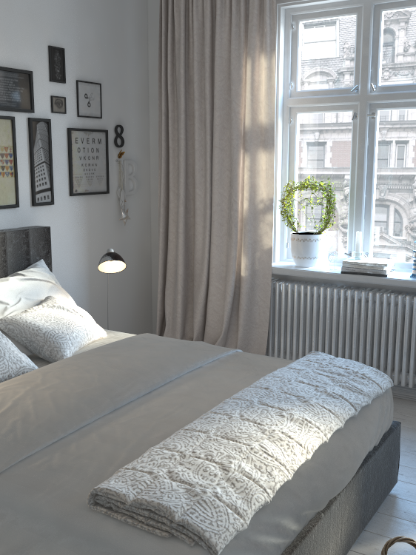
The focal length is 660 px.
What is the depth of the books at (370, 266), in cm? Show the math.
Opposite edges: (342, 264), (392, 268)
Real size ~ 30.2 cm
Apparent size = sqrt((392 - 342)**2 + (268 - 264)**2) = 50 px
Distance = focal length * real size / apparent size = 660 * 30.2 / 50 = 398.6 cm
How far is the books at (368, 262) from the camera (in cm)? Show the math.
Opposite edges: (343, 260), (395, 262)
Real size ~ 31.3 cm
Apparent size = sqrt((395 - 343)**2 + (262 - 260)**2) = 52 px
Distance = focal length * real size / apparent size = 660 * 31.3 / 52 = 397.3 cm
